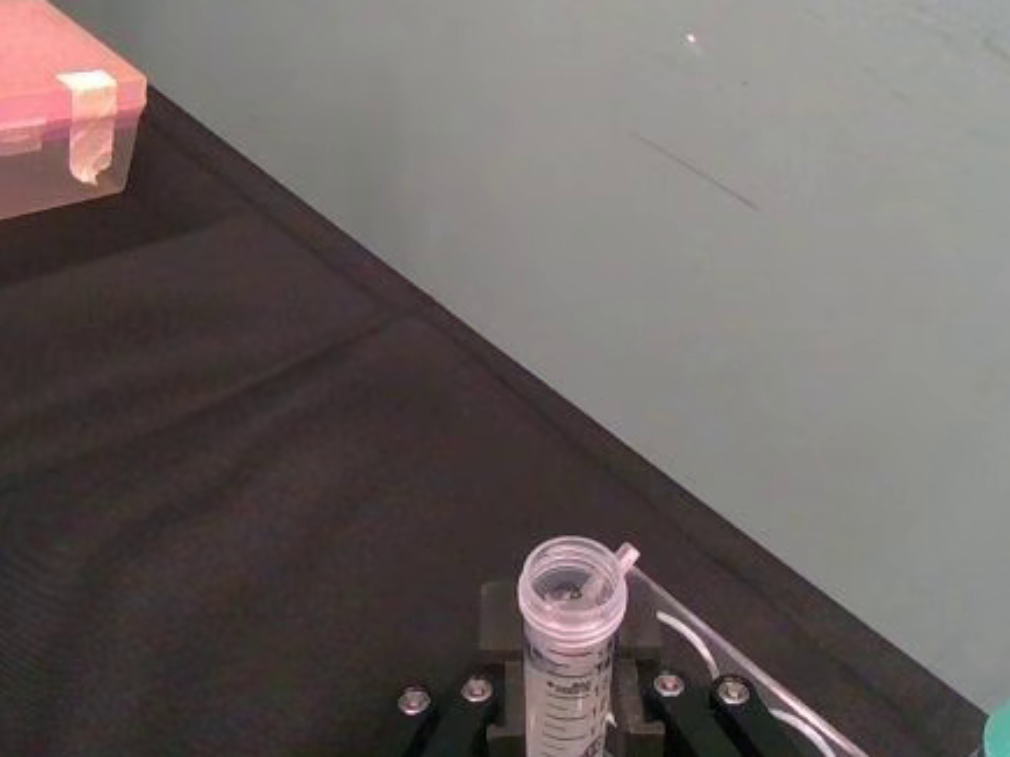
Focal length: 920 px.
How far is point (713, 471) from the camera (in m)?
0.765
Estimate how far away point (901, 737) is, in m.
0.310
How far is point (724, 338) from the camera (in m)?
0.718
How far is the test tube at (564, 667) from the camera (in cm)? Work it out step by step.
Actual size: about 1.4 cm
Opposite edges: (524, 661), (612, 675)
Apparent size = sqrt((612 - 524)^2 + (675 - 661)^2) = 89 px
Depth = focal length * actual size / apparent size = 920 * 1.4 / 89 = 14.5 cm
